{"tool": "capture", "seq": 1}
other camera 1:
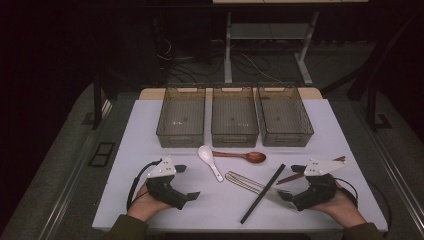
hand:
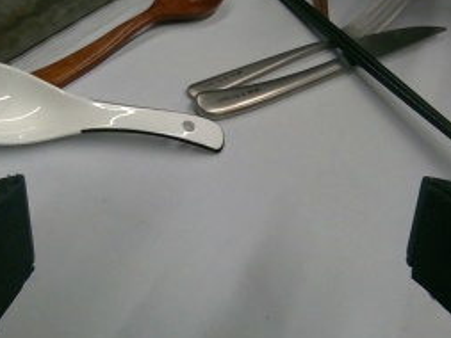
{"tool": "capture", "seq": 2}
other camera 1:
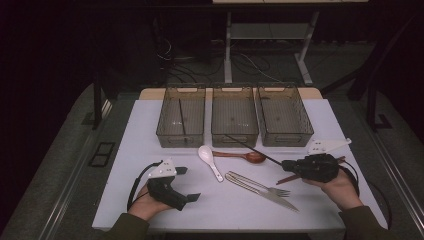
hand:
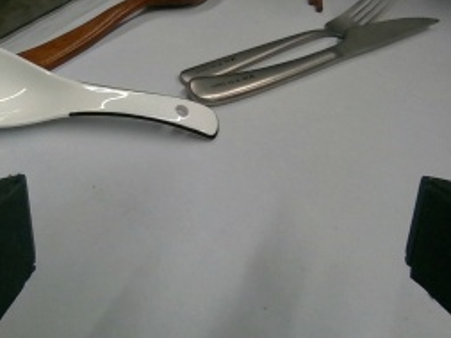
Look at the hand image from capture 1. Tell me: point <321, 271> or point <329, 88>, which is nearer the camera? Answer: point <321, 271>
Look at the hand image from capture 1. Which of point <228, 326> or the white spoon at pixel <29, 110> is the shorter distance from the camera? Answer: point <228, 326>
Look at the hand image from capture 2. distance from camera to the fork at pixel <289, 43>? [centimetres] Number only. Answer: 25.3
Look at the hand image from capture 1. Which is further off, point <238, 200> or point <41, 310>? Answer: point <238, 200>
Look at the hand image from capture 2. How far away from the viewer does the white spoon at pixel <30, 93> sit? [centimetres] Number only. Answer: 16.8
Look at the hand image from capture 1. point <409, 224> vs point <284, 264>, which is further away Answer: point <409, 224>
